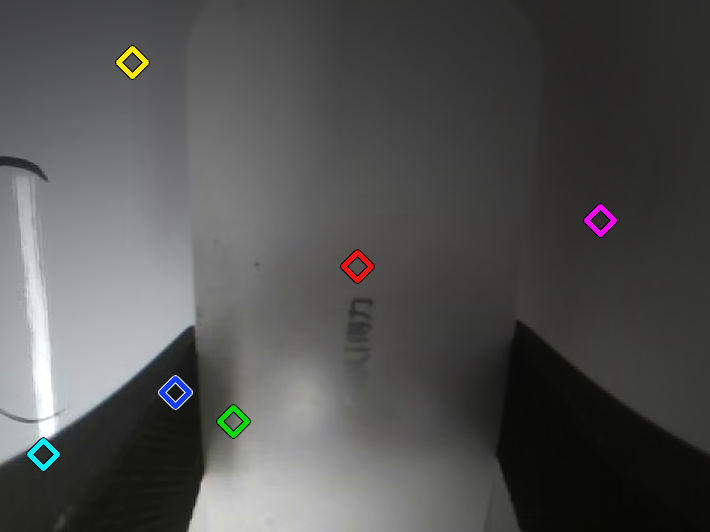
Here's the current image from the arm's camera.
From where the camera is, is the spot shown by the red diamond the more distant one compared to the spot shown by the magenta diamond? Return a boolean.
false
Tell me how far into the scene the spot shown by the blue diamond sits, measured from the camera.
8.9 centimetres
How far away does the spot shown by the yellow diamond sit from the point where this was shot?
16.1 centimetres
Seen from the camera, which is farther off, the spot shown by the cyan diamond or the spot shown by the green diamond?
the spot shown by the green diamond
